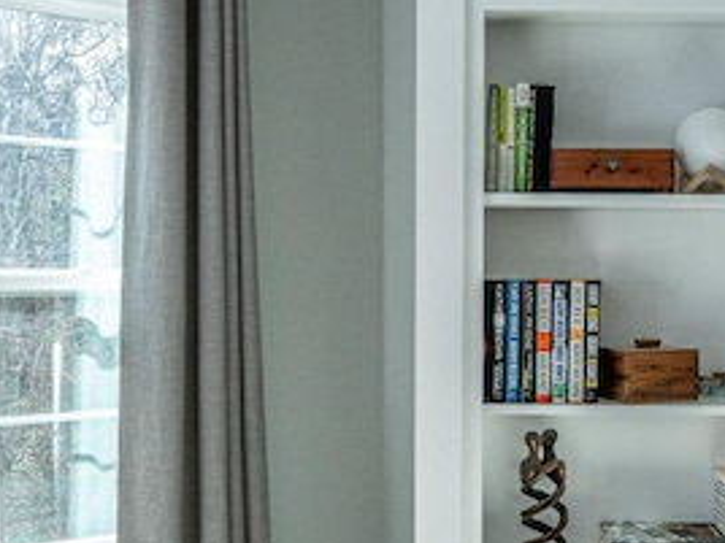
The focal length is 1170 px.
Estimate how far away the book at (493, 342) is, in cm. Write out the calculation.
Opposite edges: (495, 280), (494, 402)
Physical span ≈ 22.9 cm
Span in the image = √((495 - 494)² + (402 - 280)²) = 122 px
Depth = focal length · physical span / span in the image = 1170 · 22.9 / 122 = 219.6 cm
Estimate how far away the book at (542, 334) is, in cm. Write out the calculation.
Opposite edges: (543, 278), (543, 405)
Physical span ≈ 23.8 cm
Span in the image = 405 - 278 = 127 px
Depth = focal length · physical span / span in the image = 1170 · 23.8 / 127 = 219.3 cm
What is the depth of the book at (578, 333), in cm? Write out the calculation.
Opposite edges: (577, 278), (577, 404)
Physical span ≈ 23.6 cm
Span in the image = 404 - 278 = 126 px
Depth = focal length · physical span / span in the image = 1170 · 23.6 / 126 = 219.1 cm
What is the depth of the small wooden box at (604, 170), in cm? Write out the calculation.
Opposite edges: (549, 170), (676, 170)
Physical span ≈ 23.7 cm
Span in the image = 676 - 549 = 127 px
Depth = focal length · physical span / span in the image = 1170 · 23.7 / 127 = 218.3 cm
